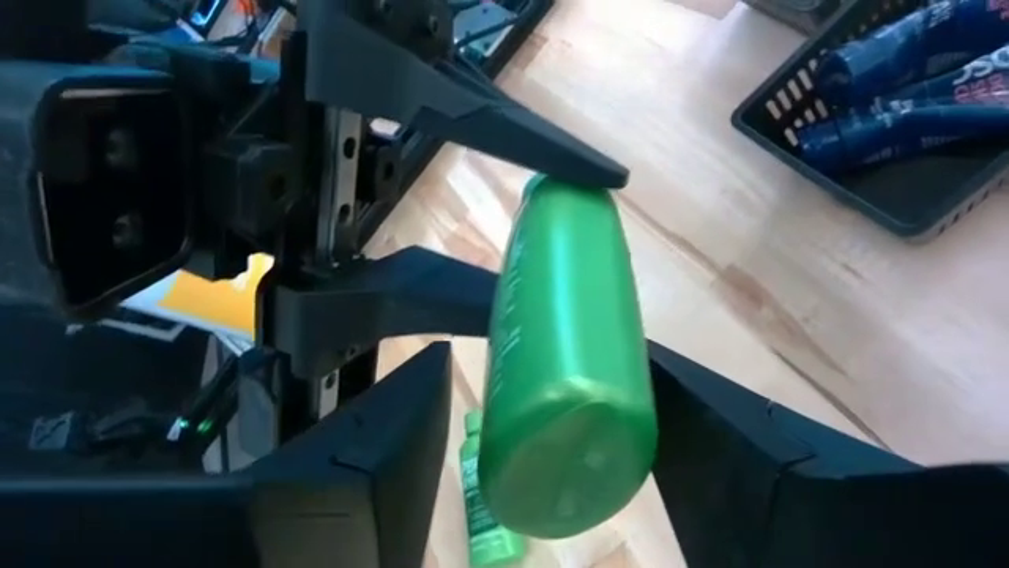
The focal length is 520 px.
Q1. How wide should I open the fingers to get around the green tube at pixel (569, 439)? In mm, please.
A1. 27 millimetres

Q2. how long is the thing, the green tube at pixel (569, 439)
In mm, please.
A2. 74 millimetres

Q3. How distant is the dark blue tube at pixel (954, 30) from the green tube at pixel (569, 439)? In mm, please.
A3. 287 millimetres

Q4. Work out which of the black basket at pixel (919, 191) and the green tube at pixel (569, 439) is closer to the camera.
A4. The green tube

